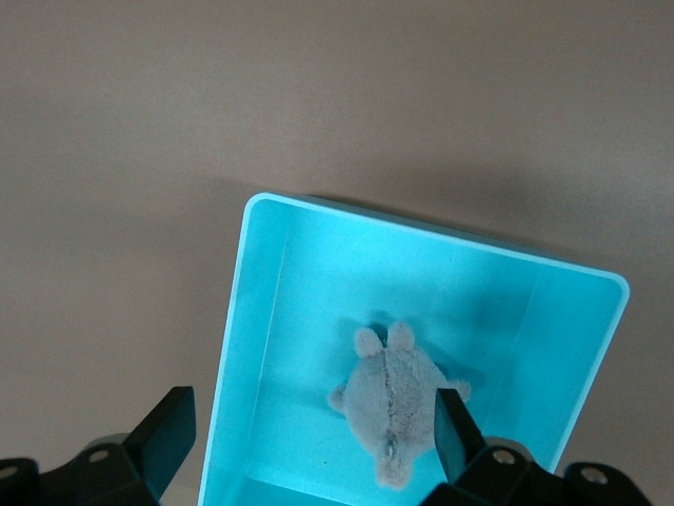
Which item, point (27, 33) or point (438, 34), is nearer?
point (438, 34)

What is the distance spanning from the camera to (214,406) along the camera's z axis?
11.32 inches

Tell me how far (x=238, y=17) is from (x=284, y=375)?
1.017 ft

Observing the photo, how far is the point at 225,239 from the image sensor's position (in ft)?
1.185

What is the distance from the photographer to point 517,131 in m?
0.319

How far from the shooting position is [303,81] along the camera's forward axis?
324 mm

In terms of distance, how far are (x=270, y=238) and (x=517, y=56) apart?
0.232m

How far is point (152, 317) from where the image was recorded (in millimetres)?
386

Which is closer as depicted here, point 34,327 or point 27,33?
point 27,33

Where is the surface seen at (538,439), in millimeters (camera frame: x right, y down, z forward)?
(147, 134, 300)

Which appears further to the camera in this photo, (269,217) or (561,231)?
(561,231)

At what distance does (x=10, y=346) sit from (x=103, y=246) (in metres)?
0.156

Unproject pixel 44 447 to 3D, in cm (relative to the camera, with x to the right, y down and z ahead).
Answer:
(-31.7, 20.4, 43.4)

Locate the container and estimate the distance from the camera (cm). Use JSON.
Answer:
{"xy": [315, 307], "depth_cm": 36.9}

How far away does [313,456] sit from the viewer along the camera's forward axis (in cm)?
40.8

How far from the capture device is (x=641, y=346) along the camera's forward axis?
35.2cm

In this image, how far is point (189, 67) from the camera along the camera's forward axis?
329 mm

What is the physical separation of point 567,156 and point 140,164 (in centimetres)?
35.4
